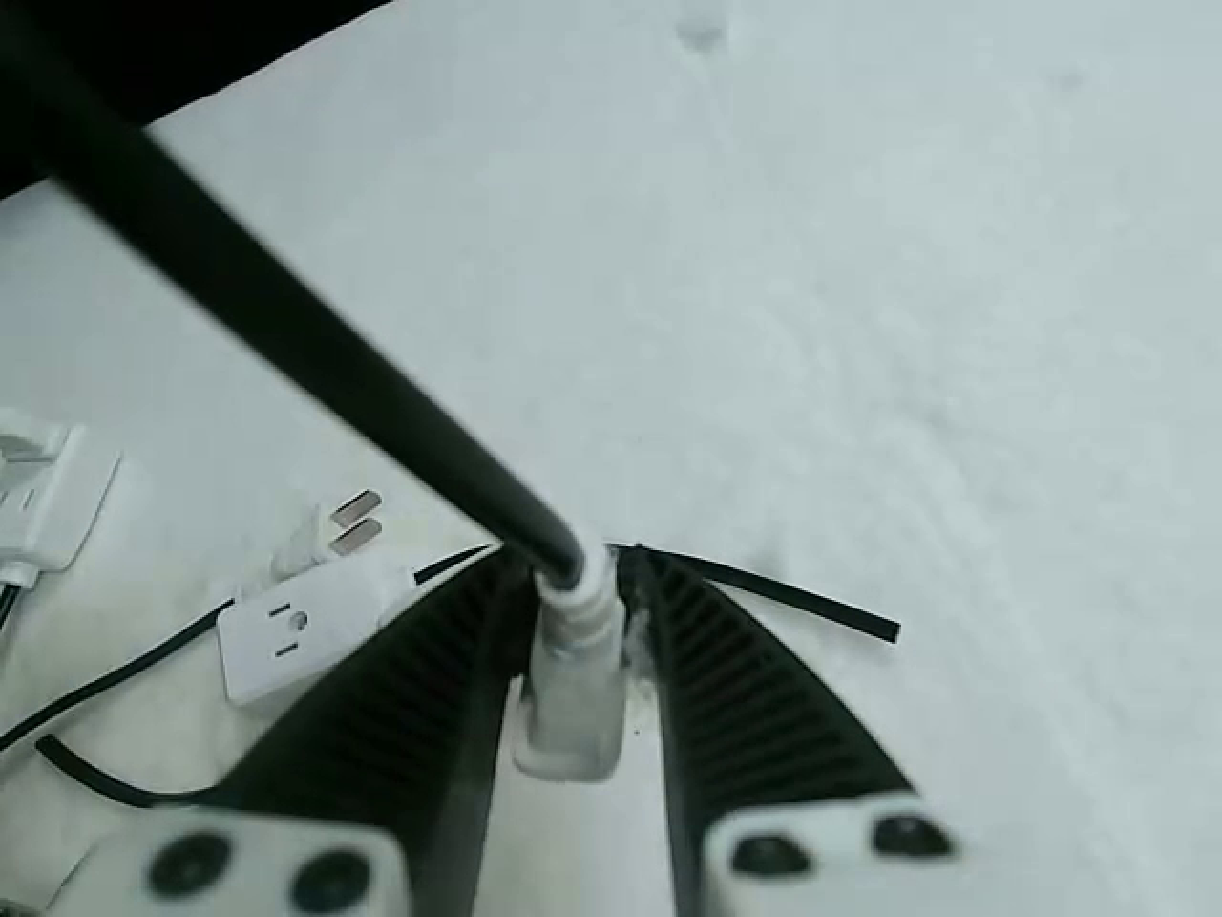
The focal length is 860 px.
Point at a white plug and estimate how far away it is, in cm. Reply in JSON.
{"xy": [571, 679], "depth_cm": 11.9}
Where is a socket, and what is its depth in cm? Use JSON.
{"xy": [289, 639], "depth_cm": 22.3}
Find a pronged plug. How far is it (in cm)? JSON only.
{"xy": [340, 520], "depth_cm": 24.7}
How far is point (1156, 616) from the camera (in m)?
0.187
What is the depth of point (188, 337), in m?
0.320
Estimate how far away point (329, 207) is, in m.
0.331
